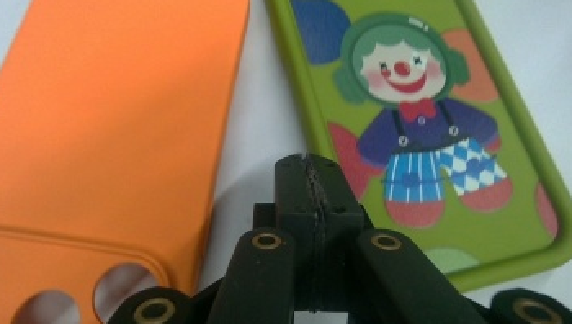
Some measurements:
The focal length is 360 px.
### Which is nearest the camera out of the spot at (71, 193) and the spot at (505, 77)?
A: the spot at (71, 193)
B: the spot at (505, 77)
A: the spot at (71, 193)

### camera to the orange phone case at (98, 120) distance pls
A: 3.0 centimetres
B: 10.5 centimetres
C: 5.6 centimetres
D: 19.7 centimetres
B: 10.5 centimetres

### camera to the spot at (438, 259) distance pls
A: 18.7 centimetres
B: 10.0 centimetres
B: 10.0 centimetres

### How far does the spot at (438, 259) sit from the orange phone case at (98, 120)?
A: 22.4 centimetres
B: 10.7 centimetres
B: 10.7 centimetres

### Camera distance of the spot at (15, 99)?
A: 15.0 centimetres
B: 10.4 centimetres
C: 31.4 centimetres
D: 21.7 centimetres
B: 10.4 centimetres

### Please compute the straight-line distance between the spot at (505, 77) and the spot at (15, 99).
A: 3.3 centimetres
B: 7.3 centimetres
C: 35.1 centimetres
D: 16.0 centimetres
D: 16.0 centimetres

### Looking at this photo, what's the depth of the spot at (113, 254)?
A: 4.2 centimetres
B: 9.2 centimetres
C: 2.0 centimetres
D: 0.9 centimetres
B: 9.2 centimetres

### What's the as-the-crow-flies distance from the spot at (71, 282) to the spot at (113, 254)?
1.2 centimetres.

